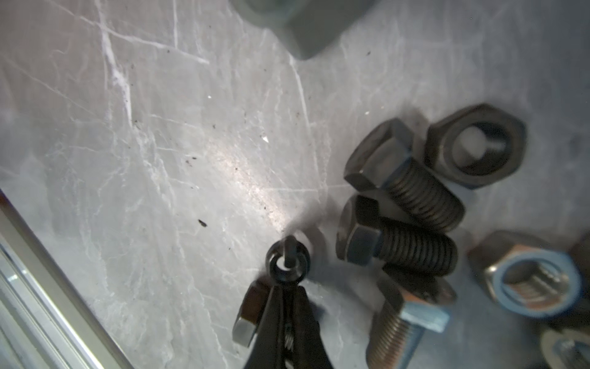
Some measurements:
The camera sees the point at <297, 281> at a depth of 0.093 m.
The depth of the point at <155, 122> is 0.118 m.
The estimated distance from the point at <155, 122> to the point at <410, 103> is 0.129 m.
